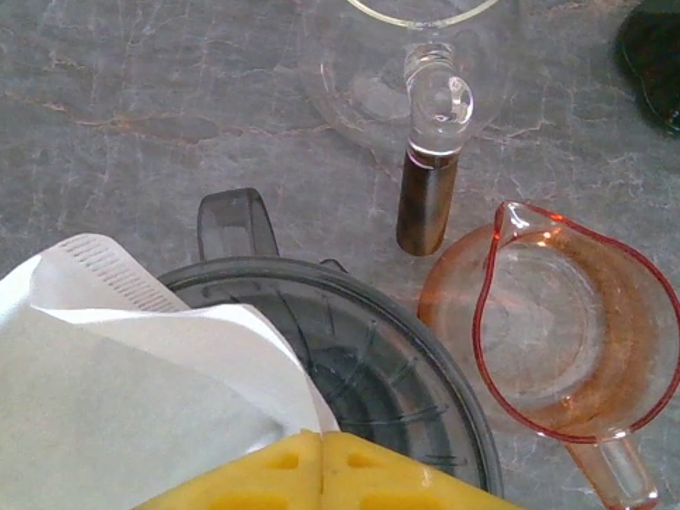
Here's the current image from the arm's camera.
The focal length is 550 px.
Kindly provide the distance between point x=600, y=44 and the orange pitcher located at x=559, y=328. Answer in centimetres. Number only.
15.2

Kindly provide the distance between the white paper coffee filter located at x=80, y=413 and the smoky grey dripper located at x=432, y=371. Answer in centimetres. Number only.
7.3

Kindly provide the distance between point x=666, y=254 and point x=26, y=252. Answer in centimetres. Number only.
34.5

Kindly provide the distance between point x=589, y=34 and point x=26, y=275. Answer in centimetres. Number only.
29.8

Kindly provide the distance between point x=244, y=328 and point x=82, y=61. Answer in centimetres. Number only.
28.4

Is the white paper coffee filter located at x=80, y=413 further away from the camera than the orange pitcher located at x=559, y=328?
no

